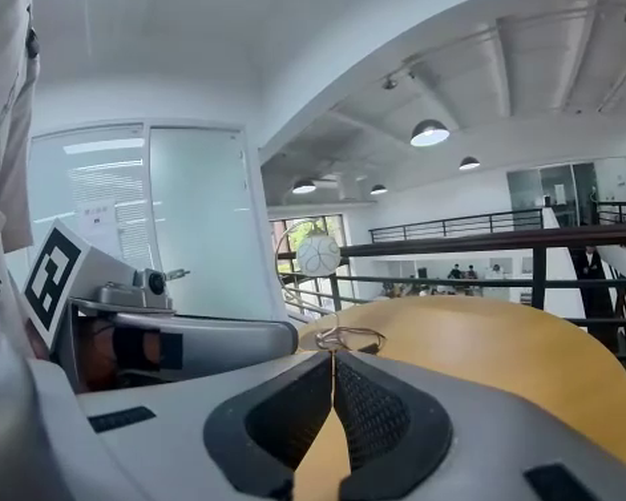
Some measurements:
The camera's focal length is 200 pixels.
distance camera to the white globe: 1.8 ft
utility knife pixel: no utility knife in this image
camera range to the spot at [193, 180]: 5.4 ft
